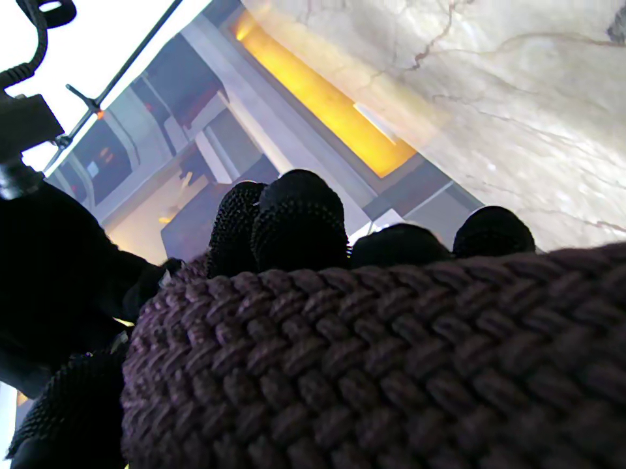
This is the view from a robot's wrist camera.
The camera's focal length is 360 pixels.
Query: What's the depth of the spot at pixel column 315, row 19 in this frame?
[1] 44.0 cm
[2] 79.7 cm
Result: [1] 44.0 cm
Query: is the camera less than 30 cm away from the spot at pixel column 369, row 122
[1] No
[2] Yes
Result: [1] No
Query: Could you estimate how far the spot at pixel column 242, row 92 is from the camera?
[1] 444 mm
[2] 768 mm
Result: [2] 768 mm
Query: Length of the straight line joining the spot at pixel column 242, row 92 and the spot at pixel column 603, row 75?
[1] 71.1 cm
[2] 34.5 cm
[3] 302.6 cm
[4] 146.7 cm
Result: [1] 71.1 cm
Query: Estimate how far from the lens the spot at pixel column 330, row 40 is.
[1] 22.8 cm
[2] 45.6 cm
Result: [2] 45.6 cm
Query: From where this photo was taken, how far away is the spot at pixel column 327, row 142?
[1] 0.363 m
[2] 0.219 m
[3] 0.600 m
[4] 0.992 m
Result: [3] 0.600 m
